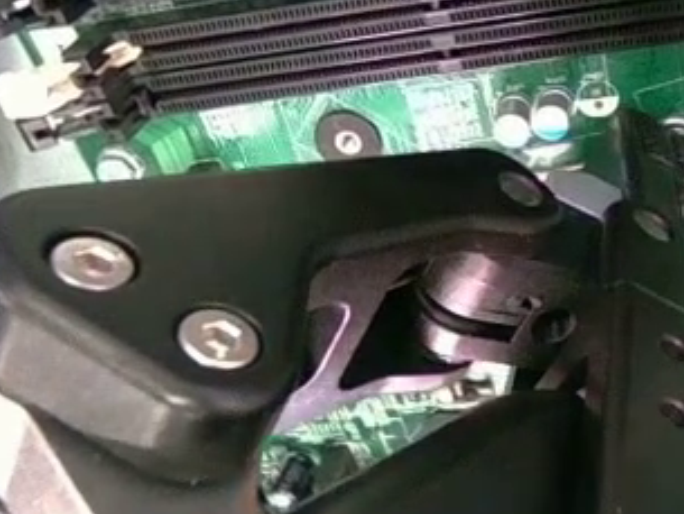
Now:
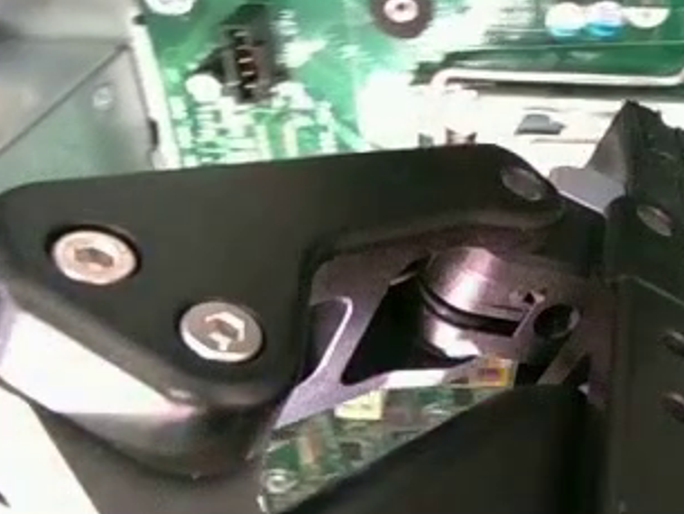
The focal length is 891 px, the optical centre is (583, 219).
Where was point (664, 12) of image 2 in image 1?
[616, 99]
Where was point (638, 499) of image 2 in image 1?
on the gripper
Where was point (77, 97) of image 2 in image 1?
hidden
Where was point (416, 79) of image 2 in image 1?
hidden
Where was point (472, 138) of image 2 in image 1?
hidden
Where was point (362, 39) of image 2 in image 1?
hidden
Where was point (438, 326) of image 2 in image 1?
moved
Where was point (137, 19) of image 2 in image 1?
hidden
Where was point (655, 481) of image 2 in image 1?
on the gripper
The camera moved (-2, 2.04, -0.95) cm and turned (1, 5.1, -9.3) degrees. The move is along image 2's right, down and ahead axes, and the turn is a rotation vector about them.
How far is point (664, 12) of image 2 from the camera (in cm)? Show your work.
In image 1: (616, 99)
Lens distortion: small
Without the rotation = (616, 99) rotated by (-1, -5.1, 9.3) degrees = (555, 115)
Disparity in x = 555 - 664 = -109 px
Pixels from centre = 555 - 583 = -28 px
Depth = (focal length * move right - pixels from centre * move ahead) / disparity = (891 * (-2) - (-28) * (-0.95)) / (-109) = (-1782 - 26.6) / (-109) = -1808.6 / (-109) = 16.6 cm
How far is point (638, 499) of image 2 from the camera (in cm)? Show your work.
In image 1: it moves with the camera, so can't triangulate
Depth ~ 7.0 cm
